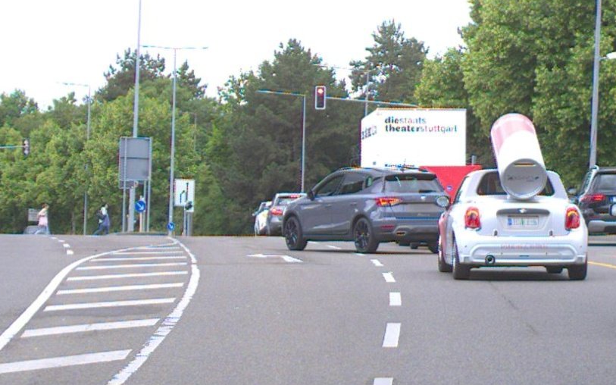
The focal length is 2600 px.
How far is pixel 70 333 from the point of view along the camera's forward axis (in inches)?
849

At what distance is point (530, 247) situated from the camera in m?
32.4

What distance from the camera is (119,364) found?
717 inches

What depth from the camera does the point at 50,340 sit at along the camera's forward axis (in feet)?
67.6

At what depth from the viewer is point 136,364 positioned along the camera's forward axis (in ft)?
59.6

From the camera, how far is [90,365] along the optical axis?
1823cm

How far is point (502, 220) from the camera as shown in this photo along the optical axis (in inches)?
1276
